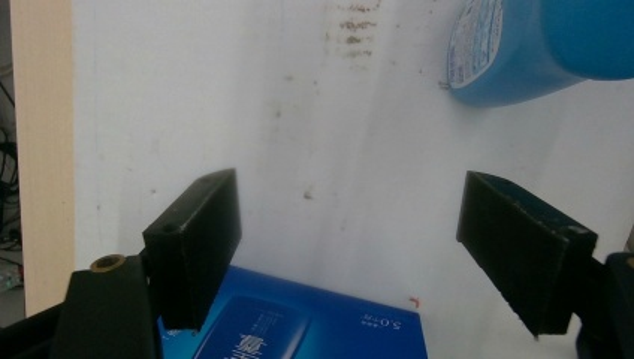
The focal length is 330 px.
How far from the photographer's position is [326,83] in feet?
0.88

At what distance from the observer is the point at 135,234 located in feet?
1.09

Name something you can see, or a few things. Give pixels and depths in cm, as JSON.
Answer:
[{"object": "bottle", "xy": [524, 44], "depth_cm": 11.9}]

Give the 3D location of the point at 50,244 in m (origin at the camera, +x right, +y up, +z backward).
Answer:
(-0.317, -0.077, -0.382)

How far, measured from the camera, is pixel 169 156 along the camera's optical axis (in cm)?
30.9

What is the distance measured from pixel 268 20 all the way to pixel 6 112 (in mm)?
1416

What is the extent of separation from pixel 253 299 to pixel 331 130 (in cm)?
15.5

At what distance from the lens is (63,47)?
0.32 meters

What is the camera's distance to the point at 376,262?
0.951 ft

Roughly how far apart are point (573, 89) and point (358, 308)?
240 millimetres

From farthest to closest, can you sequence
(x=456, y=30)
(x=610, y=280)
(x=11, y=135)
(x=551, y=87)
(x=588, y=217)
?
(x=11, y=135), (x=588, y=217), (x=456, y=30), (x=551, y=87), (x=610, y=280)

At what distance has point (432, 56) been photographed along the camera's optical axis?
252 mm

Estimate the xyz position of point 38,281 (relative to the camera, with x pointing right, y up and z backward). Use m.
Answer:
(-0.343, -0.125, -0.395)

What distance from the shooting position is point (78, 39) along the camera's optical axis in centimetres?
30.5

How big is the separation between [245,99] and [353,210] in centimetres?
13.5

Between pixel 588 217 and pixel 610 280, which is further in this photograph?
pixel 588 217

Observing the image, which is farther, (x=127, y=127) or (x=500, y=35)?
(x=127, y=127)

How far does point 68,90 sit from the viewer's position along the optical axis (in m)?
0.33
